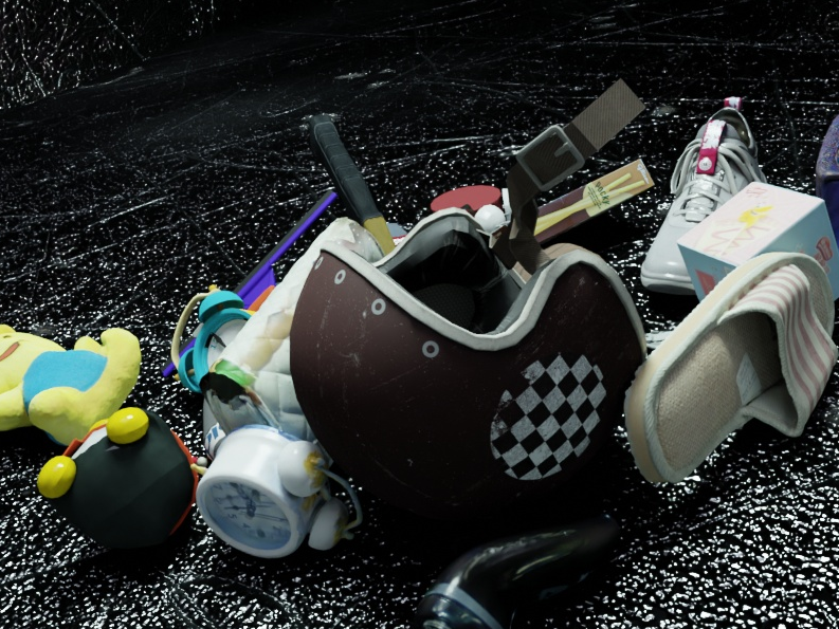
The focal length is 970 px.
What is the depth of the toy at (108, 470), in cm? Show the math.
Opposite edges: (73, 525), (176, 434)
Real span across the view: about 10.3 cm
Span in the image = sqrt((176 - 73)^2 + (525 - 434)^2) = 137 px
Distance = focal length * real span / span in the image = 970 * 10.3 / 137 = 72.9 cm
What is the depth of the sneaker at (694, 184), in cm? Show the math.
Opposite edges: (745, 119), (643, 287)
Real span across the view: about 18.8 cm
Span in the image = sqrt((745 - 643)^2 + (287 - 119)^2) = 197 px
Distance = focal length * real span / span in the image = 970 * 18.8 / 197 = 92.6 cm
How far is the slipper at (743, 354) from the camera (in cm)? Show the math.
Opposite edges: (811, 257), (646, 479)
Real span across the view: about 19.2 cm
Span in the image = sqrt((811 - 646)^2 + (479 - 257)^2) = 277 px
Distance = focal length * real span / span in the image = 970 * 19.2 / 277 = 67.2 cm
